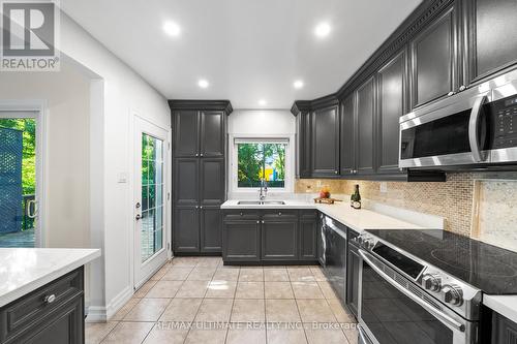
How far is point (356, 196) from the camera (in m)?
3.021
